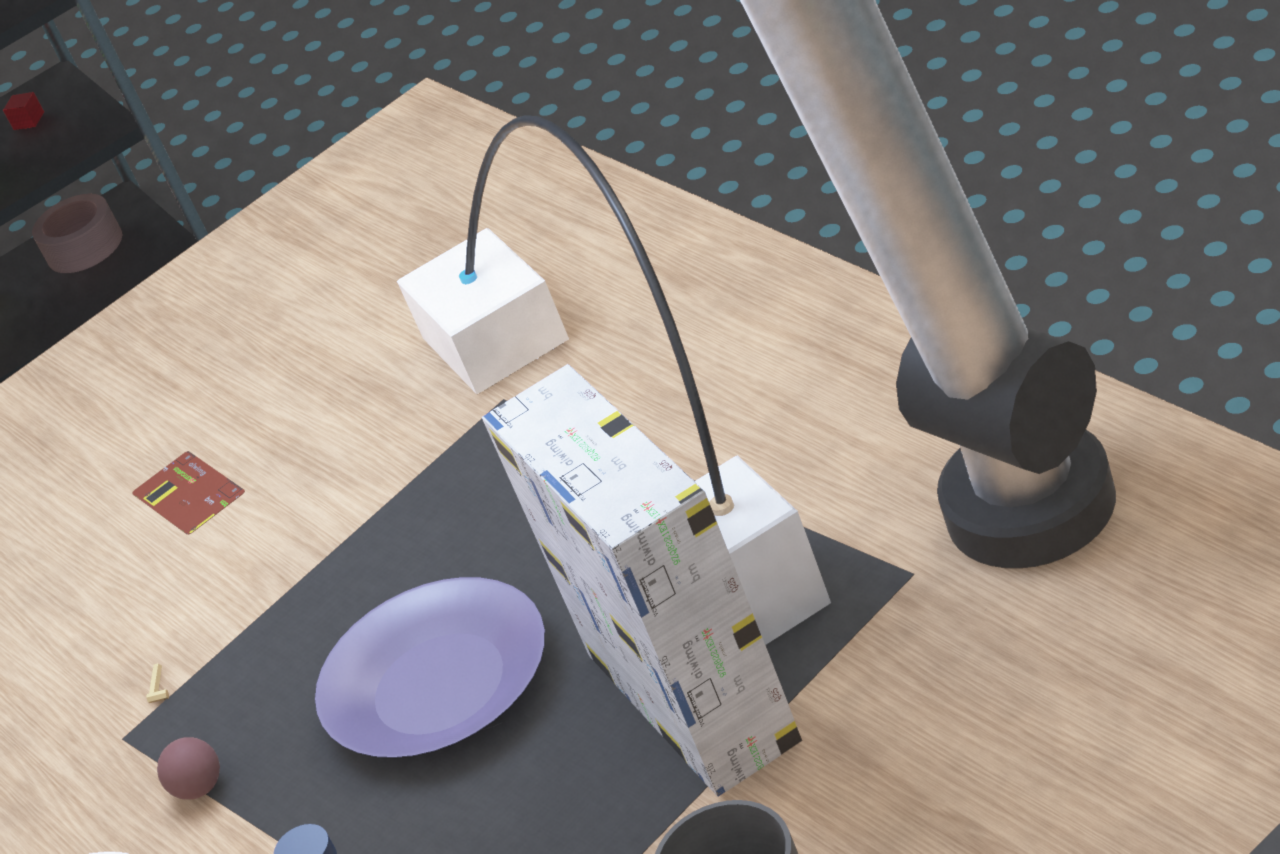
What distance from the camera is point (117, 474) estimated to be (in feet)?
6.67

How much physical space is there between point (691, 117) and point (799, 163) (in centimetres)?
20.5

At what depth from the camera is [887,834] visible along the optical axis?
153.6cm

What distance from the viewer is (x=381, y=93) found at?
3594mm

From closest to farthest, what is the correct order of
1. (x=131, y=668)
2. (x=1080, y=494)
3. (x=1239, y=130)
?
(x=1080, y=494) → (x=131, y=668) → (x=1239, y=130)

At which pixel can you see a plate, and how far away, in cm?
(429, 667), 175.4 cm

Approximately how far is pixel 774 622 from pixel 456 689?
0.21 meters

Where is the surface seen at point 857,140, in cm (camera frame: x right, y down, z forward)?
(11.7, -15.5, 145.0)

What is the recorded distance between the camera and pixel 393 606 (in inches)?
70.33

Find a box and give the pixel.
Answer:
[645,577]

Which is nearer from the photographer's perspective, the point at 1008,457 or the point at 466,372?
the point at 1008,457

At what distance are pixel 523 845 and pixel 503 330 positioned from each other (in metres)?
0.47

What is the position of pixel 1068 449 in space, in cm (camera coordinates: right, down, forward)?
(26.0, 1.4, 162.8)

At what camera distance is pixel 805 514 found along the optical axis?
1.76 metres

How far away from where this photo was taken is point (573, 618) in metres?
1.70

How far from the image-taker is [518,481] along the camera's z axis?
160.3 cm

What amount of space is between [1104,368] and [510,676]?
1.18 metres

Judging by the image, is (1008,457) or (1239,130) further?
(1239,130)

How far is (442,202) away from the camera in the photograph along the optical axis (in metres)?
2.18
